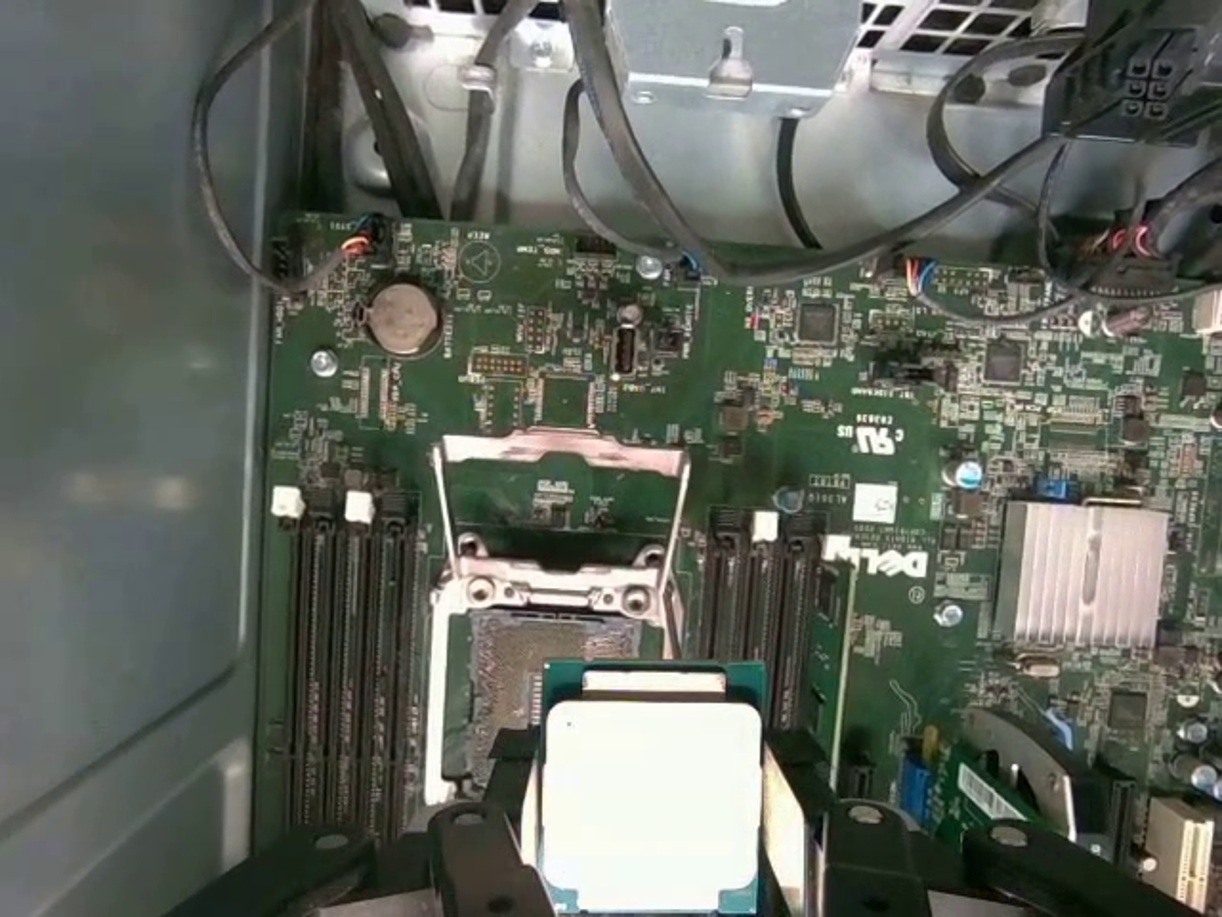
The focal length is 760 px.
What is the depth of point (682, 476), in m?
0.224
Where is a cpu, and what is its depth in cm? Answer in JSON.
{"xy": [650, 791], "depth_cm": 14.4}
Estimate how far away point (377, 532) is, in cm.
22.8
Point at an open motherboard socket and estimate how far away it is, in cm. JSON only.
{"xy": [506, 660], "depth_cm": 23.1}
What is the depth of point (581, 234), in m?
0.229
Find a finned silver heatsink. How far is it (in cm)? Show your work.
Pixel: (1079, 570)
Opposite edges: (1002, 572), (1162, 581)
Apparent size = √((1162 - 1002)² + (581 - 572)²) = 160 px
Physical size ≈ 4.9 cm
Depth = focal length · physical size / apparent size = 760 · 4.9 / 160 = 23.3 cm
